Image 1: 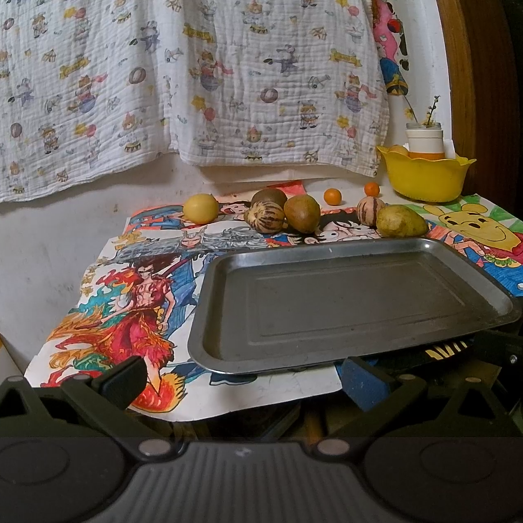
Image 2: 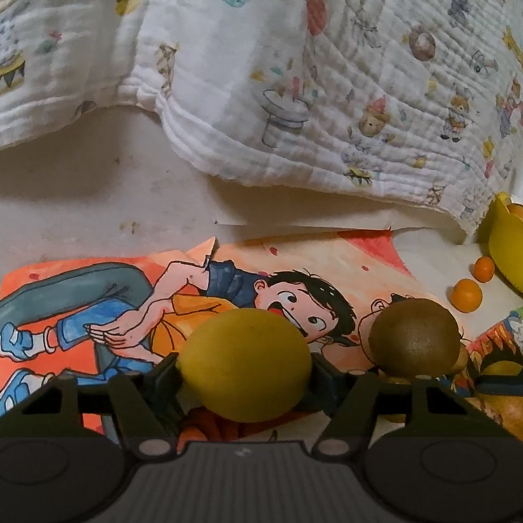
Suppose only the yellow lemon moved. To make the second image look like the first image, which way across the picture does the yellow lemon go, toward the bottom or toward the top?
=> toward the top
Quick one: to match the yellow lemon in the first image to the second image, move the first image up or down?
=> down
